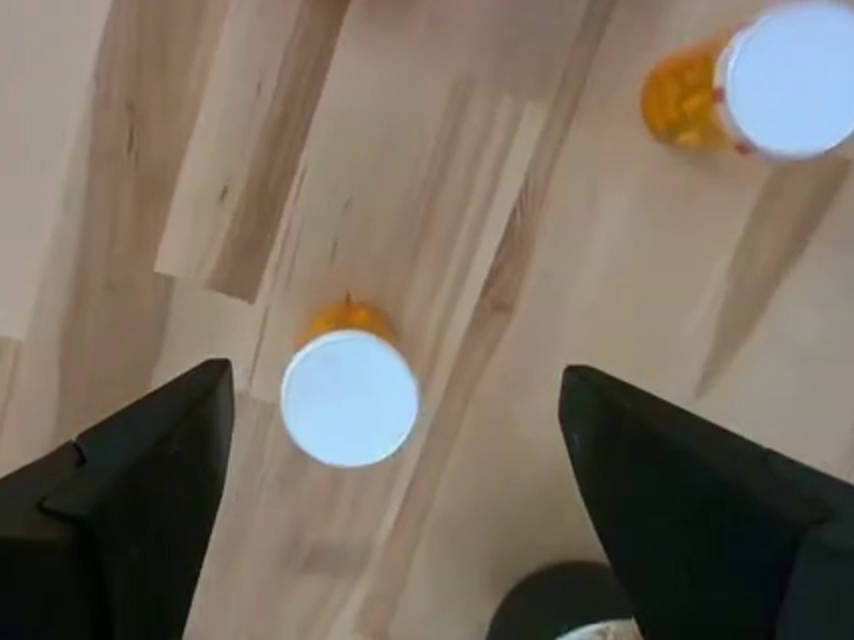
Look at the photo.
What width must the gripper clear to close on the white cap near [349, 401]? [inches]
1.7 inches
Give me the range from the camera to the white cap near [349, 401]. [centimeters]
21.2 centimeters
